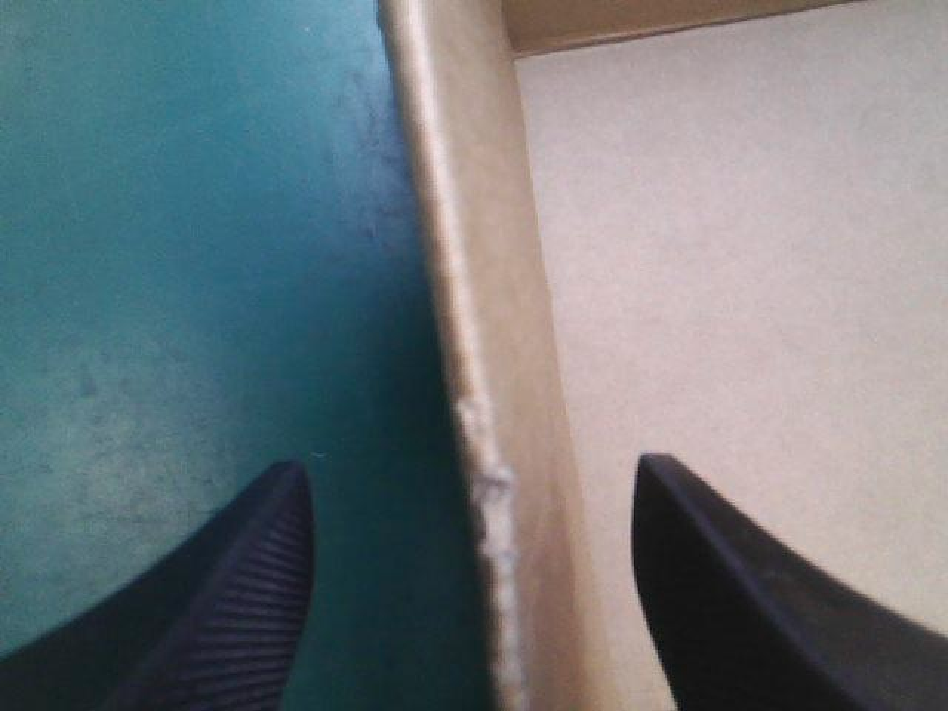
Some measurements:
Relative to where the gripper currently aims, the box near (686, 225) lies 5.3 cm to the right and 3.0 cm up.
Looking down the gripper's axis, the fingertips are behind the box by 7.5 cm.
